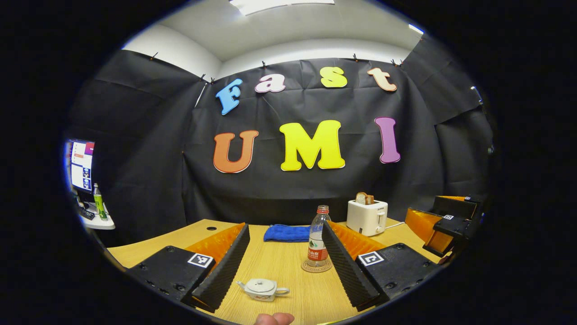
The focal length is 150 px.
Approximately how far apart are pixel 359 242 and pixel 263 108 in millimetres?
952

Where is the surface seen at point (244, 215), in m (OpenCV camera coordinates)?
(-0.245, 0.326, 0.764)

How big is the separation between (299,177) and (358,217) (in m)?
0.375

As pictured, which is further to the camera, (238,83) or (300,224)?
(238,83)

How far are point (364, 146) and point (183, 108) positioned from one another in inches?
49.77

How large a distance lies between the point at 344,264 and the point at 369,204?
57.9cm

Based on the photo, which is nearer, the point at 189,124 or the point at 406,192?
the point at 406,192

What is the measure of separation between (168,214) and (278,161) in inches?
32.18

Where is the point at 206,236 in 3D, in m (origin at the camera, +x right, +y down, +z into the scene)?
(-0.363, 0.358, 0.502)

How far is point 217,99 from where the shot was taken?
97.1 centimetres

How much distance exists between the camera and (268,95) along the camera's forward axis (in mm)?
870

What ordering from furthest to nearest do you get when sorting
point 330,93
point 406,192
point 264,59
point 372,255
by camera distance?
point 264,59, point 330,93, point 406,192, point 372,255

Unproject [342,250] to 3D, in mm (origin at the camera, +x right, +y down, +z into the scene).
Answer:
(41, 71, 84)

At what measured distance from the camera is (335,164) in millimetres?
735

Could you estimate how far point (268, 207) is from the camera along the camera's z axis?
74.8cm

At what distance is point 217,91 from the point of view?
97.8cm

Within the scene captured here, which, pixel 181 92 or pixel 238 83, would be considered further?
pixel 238 83

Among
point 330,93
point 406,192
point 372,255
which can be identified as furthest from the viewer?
point 330,93

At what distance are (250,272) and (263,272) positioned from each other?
0.119 ft

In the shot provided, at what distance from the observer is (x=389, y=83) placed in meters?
0.681

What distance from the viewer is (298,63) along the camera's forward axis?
0.868m

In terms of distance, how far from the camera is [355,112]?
0.749 m

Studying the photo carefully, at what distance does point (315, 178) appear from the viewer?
742 mm
